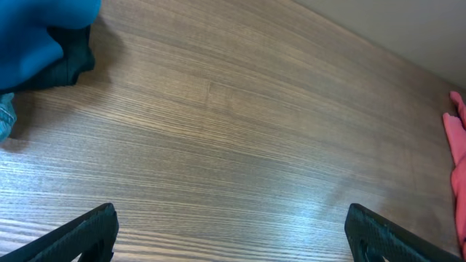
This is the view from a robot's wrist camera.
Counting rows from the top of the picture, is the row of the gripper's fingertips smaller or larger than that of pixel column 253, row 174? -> larger
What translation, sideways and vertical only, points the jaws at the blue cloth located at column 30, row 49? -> 18.4 cm to the left / 4.6 cm up
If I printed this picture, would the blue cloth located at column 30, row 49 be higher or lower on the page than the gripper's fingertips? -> higher
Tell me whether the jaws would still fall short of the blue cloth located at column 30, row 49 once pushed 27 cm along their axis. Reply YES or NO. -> NO
